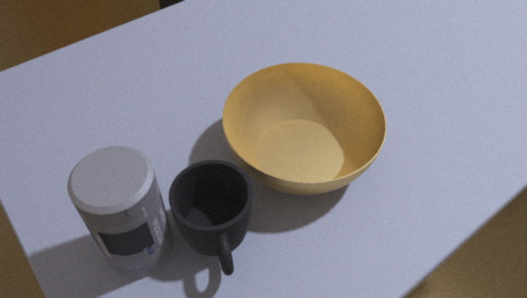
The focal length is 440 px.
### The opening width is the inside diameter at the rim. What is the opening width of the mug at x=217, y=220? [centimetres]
6.9 centimetres

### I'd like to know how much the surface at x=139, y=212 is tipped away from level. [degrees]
90°

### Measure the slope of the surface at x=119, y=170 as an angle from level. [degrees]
0°

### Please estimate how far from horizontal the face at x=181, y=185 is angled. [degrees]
88°

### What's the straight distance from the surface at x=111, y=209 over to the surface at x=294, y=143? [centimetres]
25.1 centimetres

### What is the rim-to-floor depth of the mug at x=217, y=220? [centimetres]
5.5 centimetres

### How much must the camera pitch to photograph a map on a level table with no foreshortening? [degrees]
39°

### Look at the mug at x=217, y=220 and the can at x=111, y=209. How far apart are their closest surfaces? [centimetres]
0.5 centimetres

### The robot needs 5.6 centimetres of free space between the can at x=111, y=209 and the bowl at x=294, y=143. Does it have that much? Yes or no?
yes

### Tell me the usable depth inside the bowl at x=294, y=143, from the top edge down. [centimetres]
6.1 centimetres

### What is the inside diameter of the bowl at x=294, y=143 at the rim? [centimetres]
17.0 centimetres

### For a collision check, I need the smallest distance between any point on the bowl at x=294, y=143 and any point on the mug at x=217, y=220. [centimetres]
0.9 centimetres

